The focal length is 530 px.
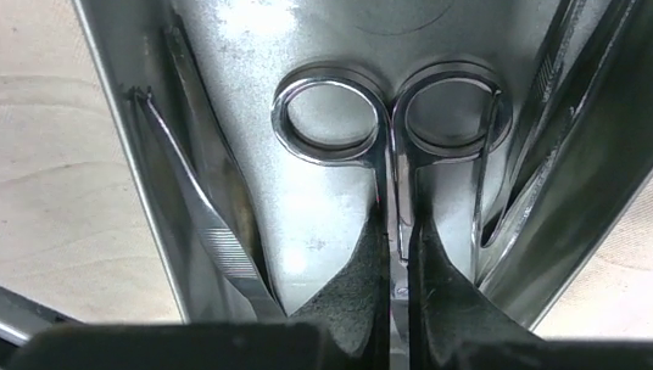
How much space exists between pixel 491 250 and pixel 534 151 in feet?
0.131

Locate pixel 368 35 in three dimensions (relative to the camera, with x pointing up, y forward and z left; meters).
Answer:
(0.029, 0.101, -0.008)

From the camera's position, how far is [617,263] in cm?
14.8

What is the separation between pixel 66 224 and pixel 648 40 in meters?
0.149

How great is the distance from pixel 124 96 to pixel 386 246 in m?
0.063

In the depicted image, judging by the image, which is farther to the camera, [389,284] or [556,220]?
[556,220]

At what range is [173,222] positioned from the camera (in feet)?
0.386

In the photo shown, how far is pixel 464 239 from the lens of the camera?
5.76 inches

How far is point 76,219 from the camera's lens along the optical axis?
6.04 inches

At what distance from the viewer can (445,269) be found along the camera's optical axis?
0.339ft

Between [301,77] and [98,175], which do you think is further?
[98,175]

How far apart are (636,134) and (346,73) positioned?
0.057 meters

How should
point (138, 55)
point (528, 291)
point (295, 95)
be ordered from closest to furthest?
point (138, 55)
point (295, 95)
point (528, 291)

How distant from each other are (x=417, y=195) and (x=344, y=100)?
0.034 meters

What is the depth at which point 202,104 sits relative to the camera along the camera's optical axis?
116mm

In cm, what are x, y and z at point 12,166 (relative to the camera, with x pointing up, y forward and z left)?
(0.5, 13.5, 7.3)

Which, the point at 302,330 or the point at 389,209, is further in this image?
the point at 389,209

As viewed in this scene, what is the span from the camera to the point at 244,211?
5.63 inches

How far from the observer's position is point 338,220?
148 millimetres

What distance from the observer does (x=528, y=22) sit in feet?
0.309

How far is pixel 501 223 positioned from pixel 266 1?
8.4cm

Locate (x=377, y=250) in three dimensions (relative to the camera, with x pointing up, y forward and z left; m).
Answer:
(-0.014, 0.117, -0.011)

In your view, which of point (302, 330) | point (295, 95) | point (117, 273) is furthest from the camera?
point (117, 273)
